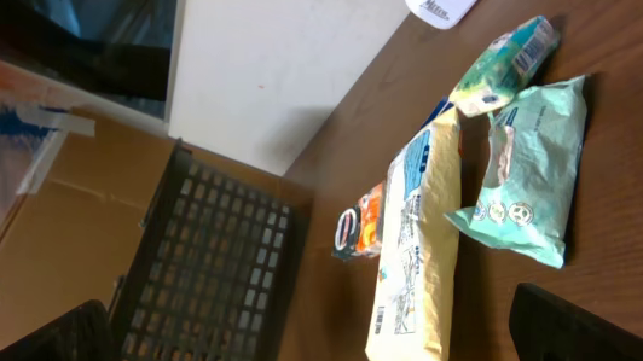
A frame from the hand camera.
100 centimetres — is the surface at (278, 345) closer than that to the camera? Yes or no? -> yes
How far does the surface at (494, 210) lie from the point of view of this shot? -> 25.4 centimetres
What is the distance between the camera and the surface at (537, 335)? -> 8.7 centimetres
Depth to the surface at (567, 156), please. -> 24.6 centimetres
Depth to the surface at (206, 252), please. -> 63.1 centimetres
